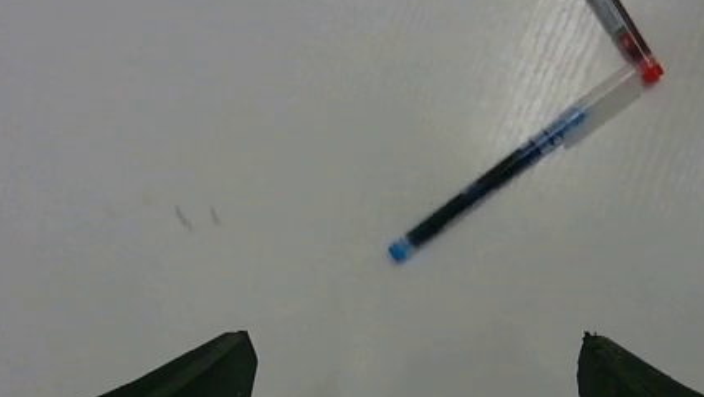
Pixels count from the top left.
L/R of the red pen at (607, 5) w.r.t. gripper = right
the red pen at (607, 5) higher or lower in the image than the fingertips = higher
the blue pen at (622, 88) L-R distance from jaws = right: 9.4 centimetres
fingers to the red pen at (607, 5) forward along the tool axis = 20.5 centimetres
